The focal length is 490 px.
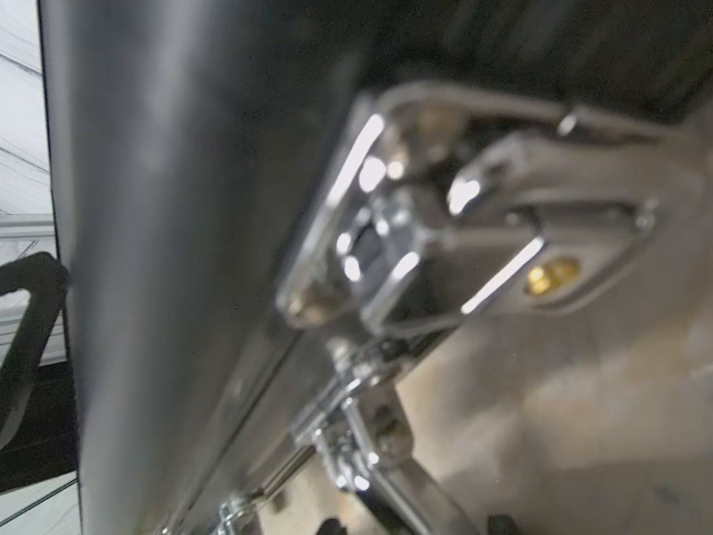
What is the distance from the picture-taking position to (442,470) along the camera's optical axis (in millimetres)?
107

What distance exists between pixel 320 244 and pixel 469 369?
0.054m

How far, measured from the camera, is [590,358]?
0.071 m

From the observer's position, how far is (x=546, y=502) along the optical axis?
8.1 centimetres

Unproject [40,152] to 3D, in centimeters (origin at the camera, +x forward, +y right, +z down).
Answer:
(73.8, -43.5, -15.2)

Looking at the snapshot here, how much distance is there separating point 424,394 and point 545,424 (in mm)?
35

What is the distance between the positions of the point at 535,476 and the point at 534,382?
0.016 m

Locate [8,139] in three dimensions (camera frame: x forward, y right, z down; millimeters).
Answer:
(710, -459, -161)

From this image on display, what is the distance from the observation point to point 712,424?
5.6cm

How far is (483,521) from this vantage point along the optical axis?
0.097 m

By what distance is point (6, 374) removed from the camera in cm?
19.7

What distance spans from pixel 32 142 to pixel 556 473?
81.9cm

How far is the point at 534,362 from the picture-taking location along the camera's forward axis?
0.265ft

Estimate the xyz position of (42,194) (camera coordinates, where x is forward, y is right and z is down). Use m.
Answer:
(0.807, -0.473, -0.107)

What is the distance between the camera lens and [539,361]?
0.080 m

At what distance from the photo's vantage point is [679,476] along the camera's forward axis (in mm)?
60
